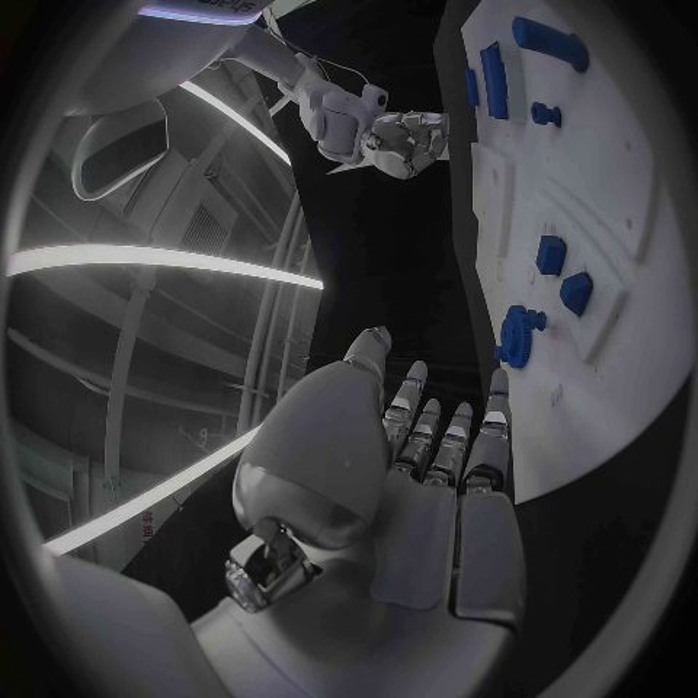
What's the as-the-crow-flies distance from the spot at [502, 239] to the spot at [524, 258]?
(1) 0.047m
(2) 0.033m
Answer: 1
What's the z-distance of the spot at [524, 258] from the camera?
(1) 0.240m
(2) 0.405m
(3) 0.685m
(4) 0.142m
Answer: 4
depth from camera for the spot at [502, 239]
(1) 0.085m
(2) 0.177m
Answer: 2
